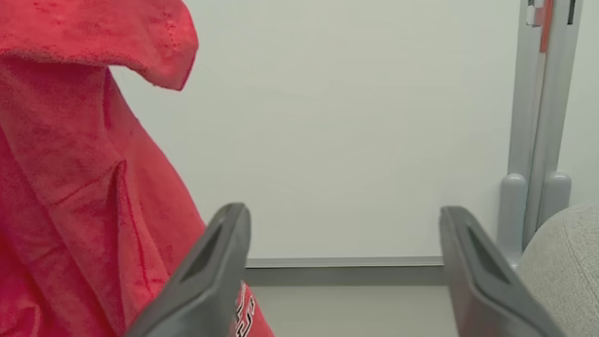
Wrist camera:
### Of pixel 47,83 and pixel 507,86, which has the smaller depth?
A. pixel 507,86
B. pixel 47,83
B

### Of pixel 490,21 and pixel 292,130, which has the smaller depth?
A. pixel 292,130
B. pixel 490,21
B

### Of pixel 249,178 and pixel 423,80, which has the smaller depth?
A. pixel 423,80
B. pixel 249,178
A

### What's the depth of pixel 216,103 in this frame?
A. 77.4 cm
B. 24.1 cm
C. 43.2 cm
A

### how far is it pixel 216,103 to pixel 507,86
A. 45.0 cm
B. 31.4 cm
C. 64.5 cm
A

